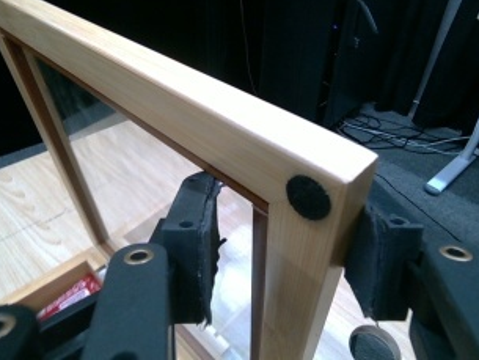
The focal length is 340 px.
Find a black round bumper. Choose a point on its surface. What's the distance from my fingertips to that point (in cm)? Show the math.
Where the fingertips would meet: at (273, 191), depth ≈ 11.2 cm
Black round bumper: at (307, 197), depth ≈ 7.2 cm
Ahead = object depth - fingertip depth = 7.2 - 11.2 = -4.0 cm
Right of the fingertips ≈ 0.4 cm
Down from the fingertips ≈ -0.1 cm
Distance = √(ahead² + right² + down²) = √((-4.0)² + 0.4² + (-0.1)²) = 4.0 cm
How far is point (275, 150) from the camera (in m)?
0.072
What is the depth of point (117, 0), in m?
1.212
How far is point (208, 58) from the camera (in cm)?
148.8
